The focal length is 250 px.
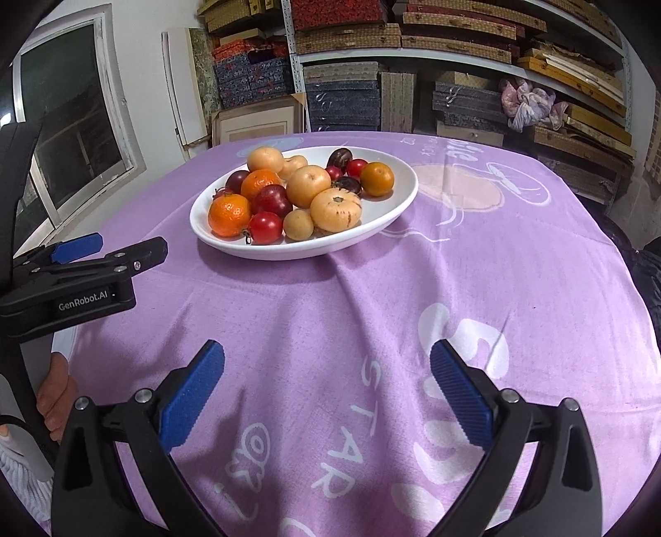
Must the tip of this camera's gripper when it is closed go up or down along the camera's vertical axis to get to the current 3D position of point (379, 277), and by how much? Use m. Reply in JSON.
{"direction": "up", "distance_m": 0.032}

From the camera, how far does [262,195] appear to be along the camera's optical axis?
0.233 m

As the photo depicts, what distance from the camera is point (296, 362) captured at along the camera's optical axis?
154mm

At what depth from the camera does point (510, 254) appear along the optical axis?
0.666ft

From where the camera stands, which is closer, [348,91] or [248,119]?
[348,91]

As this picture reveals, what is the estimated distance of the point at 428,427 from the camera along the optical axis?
11.2 cm

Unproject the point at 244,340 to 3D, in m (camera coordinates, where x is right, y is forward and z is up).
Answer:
(-0.058, 0.170, -0.049)

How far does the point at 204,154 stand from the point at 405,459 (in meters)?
0.803

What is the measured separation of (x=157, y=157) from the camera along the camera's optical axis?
1110 millimetres

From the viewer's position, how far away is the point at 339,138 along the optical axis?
535 millimetres

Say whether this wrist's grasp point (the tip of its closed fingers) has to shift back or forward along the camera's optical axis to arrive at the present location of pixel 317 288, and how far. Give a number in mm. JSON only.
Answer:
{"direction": "forward", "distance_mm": 70}

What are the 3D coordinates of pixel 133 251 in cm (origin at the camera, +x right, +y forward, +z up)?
(-11.7, 12.1, 1.3)

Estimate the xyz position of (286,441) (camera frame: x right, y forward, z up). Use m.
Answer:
(-0.022, 0.116, -0.093)

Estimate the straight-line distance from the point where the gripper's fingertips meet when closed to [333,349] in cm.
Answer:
3.2

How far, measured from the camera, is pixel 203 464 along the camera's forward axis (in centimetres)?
10.5

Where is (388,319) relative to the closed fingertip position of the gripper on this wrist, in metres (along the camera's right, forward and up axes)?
(0.042, 0.042, 0.004)

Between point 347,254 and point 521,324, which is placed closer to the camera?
point 521,324

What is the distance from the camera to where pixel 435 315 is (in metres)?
0.167

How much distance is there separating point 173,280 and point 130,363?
0.099 metres

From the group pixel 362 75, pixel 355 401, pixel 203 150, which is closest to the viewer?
pixel 355 401

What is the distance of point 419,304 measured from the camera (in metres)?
0.177

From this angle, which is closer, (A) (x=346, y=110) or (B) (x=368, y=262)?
(B) (x=368, y=262)

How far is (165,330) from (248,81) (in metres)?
1.628

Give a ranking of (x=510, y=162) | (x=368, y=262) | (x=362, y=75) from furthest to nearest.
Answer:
(x=362, y=75), (x=510, y=162), (x=368, y=262)

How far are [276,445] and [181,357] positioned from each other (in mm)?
100

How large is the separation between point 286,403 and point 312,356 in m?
0.036

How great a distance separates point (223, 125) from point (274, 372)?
1.612 metres
